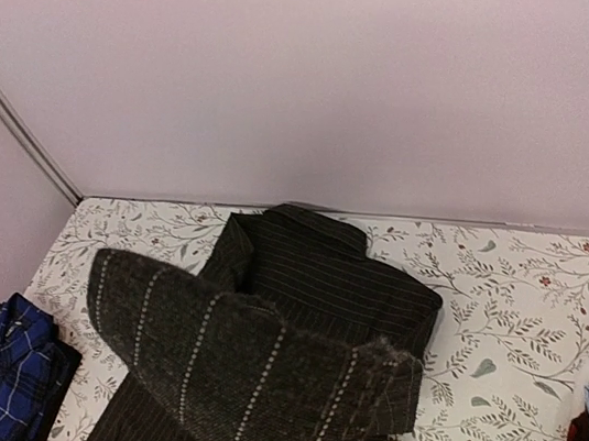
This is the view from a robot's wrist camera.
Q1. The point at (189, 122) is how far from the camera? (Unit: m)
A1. Approximately 0.519 metres.

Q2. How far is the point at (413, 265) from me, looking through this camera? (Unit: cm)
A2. The camera is 47.4 centimetres from the point at (413, 265).

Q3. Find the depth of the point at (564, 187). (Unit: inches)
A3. About 15.7 inches from the camera.

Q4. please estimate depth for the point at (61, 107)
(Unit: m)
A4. Close to 0.570 metres.

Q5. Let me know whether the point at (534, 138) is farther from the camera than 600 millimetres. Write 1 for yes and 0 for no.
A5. 0

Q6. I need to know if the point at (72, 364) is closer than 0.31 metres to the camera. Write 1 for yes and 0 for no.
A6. 0

